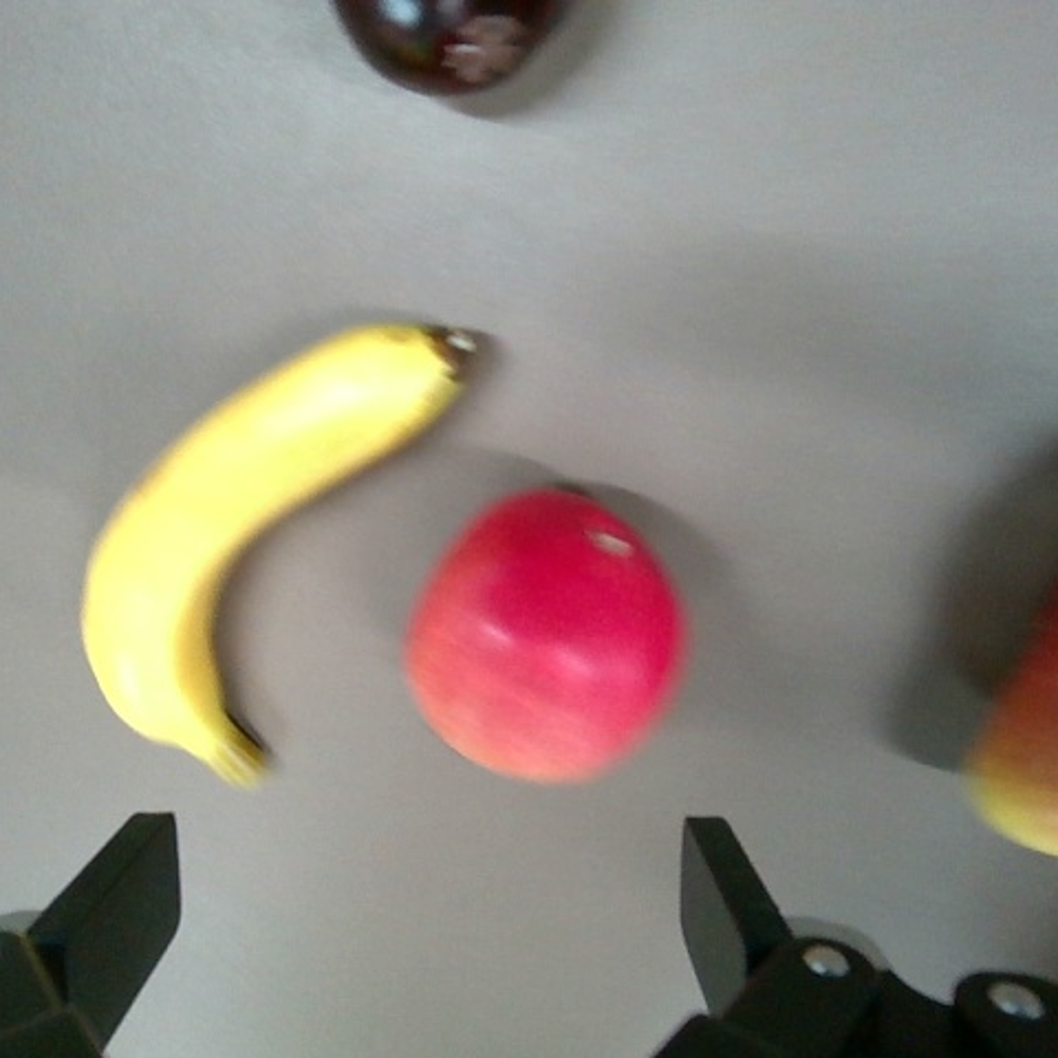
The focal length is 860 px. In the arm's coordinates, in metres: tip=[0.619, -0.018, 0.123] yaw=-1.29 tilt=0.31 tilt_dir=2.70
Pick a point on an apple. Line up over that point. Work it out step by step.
Apple: at (547, 633)
Going straight down, the gripper lands at: (488, 713)
Offset right in the picture: about 0.015 m
Offset up in the picture: about 0.022 m
Picture right, in the arm's axes = (cos(yaw), sin(yaw)) = (cos(-1.29), sin(-1.29)) = (0.277, -0.961)
Picture up, in the arm's axes = (-sin(yaw), cos(yaw)) = (0.961, 0.277)
Move = offset right * picture right + offset up * picture up = 0.015 * (0.277, -0.961) + 0.022 * (0.961, 0.277) = (0.025, -0.008) m
Target = tip + move = (0.619, -0.018) + (0.025, -0.008) = (0.644, -0.026) m
Distance to move = sqrt(0.025^2 + (-0.008)^2) = 0.026 m
Lined up before the move (within 0.02 m)? 0.026 >= 0.02, so no
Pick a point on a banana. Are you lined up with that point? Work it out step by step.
Banana: at (371, 386)
Going straight down, the gripper lands at: (488, 713)
Offset right in the picture: about -0.040 m
Offset up in the picture: about 0.076 m
Picture right, in the arm's axes = (cos(yaw), sin(yaw)) = (cos(-1.29), sin(-1.29)) = (0.277, -0.961)
Picture up, in the arm's axes = (-sin(yaw), cos(yaw)) = (0.961, 0.277)
Move = offset right * picture right + offset up * picture up = -0.040 * (0.277, -0.961) + 0.076 * (0.961, 0.277) = (0.062, 0.059) m
Target = tip + move = (0.619, -0.018) + (0.062, 0.059) = (0.681, 0.041) m
Distance to move = sqrt(0.062^2 + 0.059^2) = 0.086 m
Lined up (within 0.02 m)? 0.086 >= 0.02, so no
